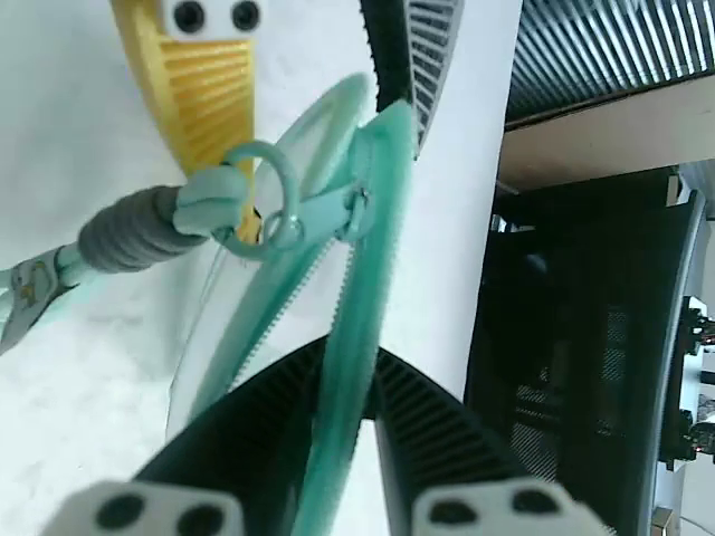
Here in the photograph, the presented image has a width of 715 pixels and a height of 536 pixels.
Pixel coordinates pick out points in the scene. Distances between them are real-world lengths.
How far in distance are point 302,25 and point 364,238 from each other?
0.303m

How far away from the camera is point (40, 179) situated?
24.4cm

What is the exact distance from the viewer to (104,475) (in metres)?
0.273

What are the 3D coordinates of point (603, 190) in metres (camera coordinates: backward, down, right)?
(-1.507, -0.233, 0.701)

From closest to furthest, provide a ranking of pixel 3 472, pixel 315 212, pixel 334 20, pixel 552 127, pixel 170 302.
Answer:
pixel 315 212 < pixel 3 472 < pixel 170 302 < pixel 334 20 < pixel 552 127

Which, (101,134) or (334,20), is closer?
(101,134)

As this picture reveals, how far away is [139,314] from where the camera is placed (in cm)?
28.3

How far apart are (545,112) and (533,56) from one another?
0.149m

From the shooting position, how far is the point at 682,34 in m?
0.900

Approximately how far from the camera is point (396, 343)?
18.21 inches

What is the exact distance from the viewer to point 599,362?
22.26 inches

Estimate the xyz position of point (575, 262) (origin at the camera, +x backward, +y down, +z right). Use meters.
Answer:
(-0.655, -0.007, 0.269)

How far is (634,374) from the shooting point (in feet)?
1.687

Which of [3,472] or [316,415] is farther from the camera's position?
[3,472]

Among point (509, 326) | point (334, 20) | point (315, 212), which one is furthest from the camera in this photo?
point (509, 326)

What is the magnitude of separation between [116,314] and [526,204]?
155.2 cm

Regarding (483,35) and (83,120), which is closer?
(83,120)

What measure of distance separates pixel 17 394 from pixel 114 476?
71 millimetres

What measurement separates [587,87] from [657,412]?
32.44 inches

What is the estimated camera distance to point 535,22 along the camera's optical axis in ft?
3.039

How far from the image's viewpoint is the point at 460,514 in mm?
75

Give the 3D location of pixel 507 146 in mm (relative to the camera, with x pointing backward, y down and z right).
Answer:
(-1246, -301, 344)

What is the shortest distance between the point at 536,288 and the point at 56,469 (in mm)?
590
